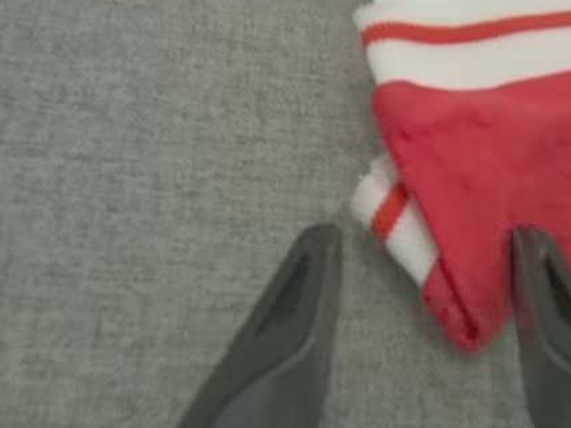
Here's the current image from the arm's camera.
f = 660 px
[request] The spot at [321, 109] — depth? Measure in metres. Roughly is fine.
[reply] 0.13 meters
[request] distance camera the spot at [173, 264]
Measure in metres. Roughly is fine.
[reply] 0.11 meters
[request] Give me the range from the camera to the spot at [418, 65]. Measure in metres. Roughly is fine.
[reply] 0.12 meters
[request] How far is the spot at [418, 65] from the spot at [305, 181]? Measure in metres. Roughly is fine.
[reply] 0.03 meters
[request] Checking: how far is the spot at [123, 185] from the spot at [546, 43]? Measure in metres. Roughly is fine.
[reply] 0.09 meters
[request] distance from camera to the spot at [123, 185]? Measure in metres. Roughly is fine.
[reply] 0.12 meters
